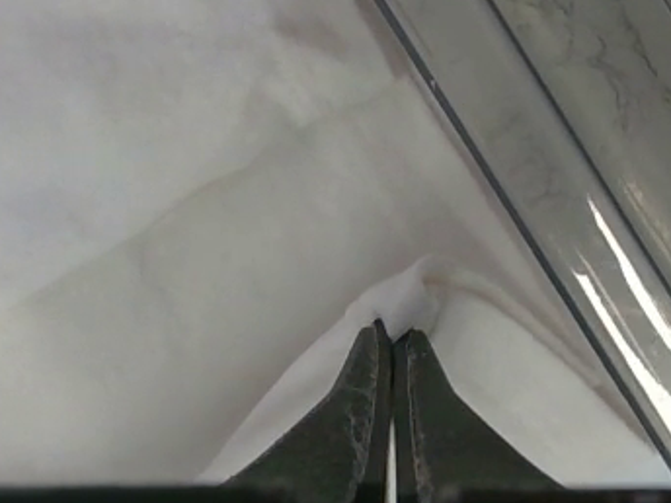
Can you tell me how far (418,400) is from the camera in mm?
105

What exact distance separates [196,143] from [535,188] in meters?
0.095

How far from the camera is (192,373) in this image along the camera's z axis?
0.750ft

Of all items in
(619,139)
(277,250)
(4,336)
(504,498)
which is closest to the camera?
(504,498)

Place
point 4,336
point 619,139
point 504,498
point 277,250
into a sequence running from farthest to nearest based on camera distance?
1. point 4,336
2. point 277,250
3. point 619,139
4. point 504,498

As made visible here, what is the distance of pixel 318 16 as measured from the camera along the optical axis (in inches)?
8.06

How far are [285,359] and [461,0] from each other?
0.362ft

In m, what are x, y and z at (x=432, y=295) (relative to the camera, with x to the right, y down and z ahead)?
(0.027, 0.012, 0.208)

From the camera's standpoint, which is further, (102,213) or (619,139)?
(102,213)

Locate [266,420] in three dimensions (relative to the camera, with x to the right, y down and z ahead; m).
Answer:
(-0.020, 0.049, 0.225)

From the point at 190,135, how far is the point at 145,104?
0.051ft

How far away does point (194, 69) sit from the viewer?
0.214 meters

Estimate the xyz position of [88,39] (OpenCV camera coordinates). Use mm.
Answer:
(-69, -59, 219)

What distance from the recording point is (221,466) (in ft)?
0.757

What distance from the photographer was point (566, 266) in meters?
0.202

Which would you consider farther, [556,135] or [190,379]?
[190,379]

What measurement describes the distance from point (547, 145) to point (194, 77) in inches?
3.87

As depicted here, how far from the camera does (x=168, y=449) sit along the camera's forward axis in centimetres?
23.4

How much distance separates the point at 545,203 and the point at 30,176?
0.147 m

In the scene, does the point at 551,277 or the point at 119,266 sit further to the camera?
the point at 119,266

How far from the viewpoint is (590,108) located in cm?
19.4

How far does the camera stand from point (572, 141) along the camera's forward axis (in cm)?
19.6

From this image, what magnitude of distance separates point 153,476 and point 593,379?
0.134 metres
